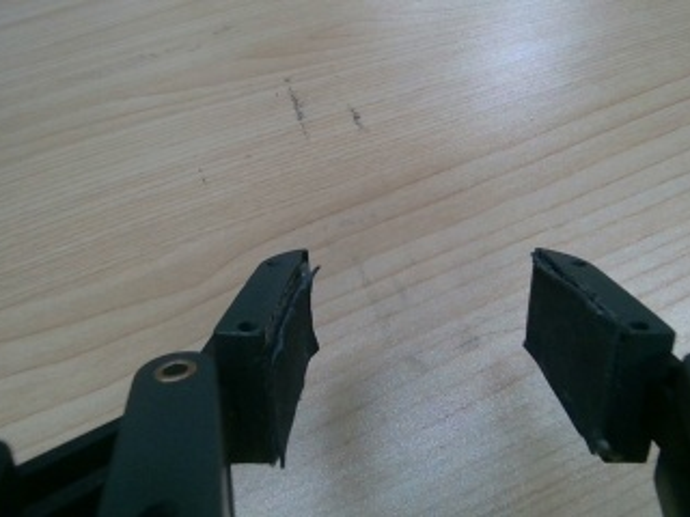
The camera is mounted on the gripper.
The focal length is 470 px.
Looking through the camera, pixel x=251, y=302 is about 8.1 centimetres away.
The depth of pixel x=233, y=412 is 7.4 centimetres.
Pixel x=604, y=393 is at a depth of 7.1 centimetres.
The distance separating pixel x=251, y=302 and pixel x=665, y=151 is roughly 15.3 centimetres.
